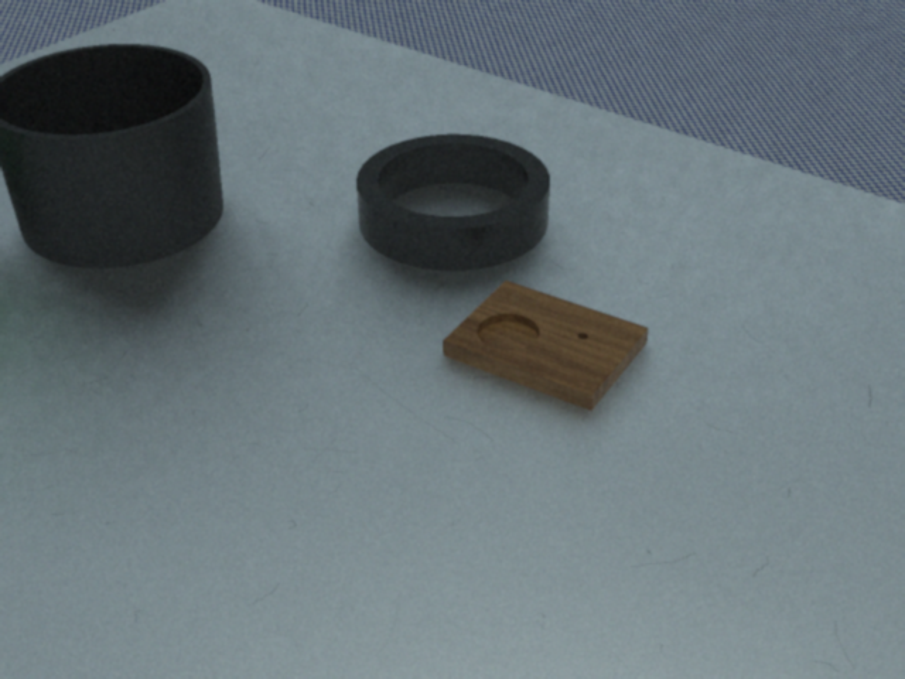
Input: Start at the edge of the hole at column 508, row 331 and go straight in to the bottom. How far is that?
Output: 0.5 centimetres
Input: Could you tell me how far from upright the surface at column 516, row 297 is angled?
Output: 90 deg
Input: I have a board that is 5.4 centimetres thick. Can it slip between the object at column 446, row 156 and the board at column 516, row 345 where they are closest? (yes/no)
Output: No
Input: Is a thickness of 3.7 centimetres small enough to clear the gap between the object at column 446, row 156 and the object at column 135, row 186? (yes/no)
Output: Yes
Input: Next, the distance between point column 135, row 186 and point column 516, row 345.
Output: 19.6 centimetres
